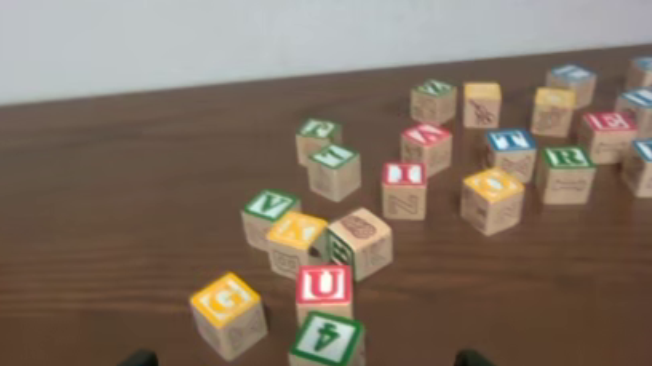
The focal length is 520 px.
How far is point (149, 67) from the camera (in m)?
0.604
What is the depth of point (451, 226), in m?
0.363
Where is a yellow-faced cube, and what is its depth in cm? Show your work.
Pixel: (492, 189)
Endpoints: (492, 170), (492, 234)
Apparent size = 234 - 170 = 64 px
Actual size ~ 4.4 cm
Distance from the camera = focal length * actual size / apparent size = 520 * 4.4 / 64 = 35.8 cm
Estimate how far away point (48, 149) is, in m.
0.527
